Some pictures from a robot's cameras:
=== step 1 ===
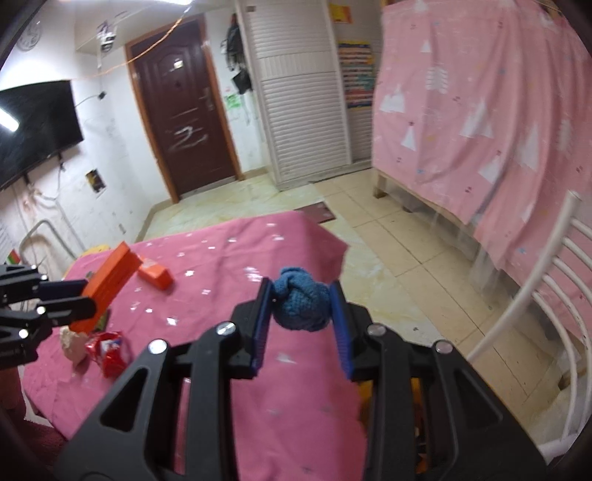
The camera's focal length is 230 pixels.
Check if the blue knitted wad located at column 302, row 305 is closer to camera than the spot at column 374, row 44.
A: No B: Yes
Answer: B
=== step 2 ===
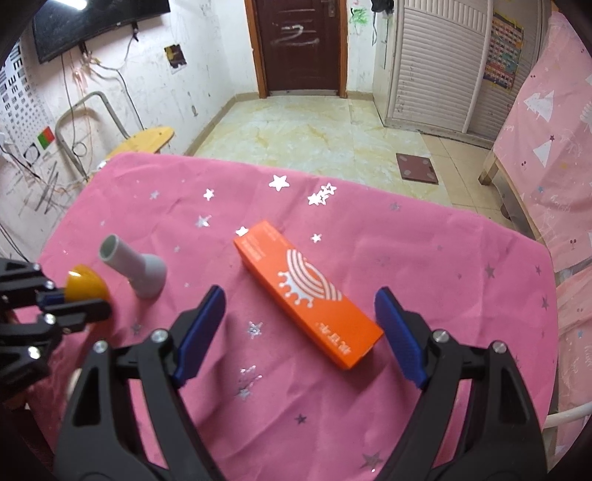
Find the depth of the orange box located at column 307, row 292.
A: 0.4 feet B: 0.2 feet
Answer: A
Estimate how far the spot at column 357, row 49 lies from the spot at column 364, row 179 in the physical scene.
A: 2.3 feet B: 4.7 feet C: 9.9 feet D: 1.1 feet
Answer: B
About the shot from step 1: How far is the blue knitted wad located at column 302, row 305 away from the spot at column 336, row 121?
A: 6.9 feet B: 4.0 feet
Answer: A
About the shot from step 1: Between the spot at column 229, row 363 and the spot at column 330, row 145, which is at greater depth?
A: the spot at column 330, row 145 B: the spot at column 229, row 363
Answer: A
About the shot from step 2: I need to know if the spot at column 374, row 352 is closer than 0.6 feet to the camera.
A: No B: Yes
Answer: B
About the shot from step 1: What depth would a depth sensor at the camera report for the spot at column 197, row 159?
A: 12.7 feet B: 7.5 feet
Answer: B
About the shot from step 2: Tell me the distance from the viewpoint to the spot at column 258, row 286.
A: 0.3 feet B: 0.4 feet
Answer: B
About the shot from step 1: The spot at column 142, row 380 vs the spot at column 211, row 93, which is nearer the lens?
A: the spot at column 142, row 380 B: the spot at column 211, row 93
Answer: A
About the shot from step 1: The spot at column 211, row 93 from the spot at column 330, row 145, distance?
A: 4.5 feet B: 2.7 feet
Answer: A
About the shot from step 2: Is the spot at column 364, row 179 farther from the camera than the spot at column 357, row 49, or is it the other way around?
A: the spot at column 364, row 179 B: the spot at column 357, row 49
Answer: B
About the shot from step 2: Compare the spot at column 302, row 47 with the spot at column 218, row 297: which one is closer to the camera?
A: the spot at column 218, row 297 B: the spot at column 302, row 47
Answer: A
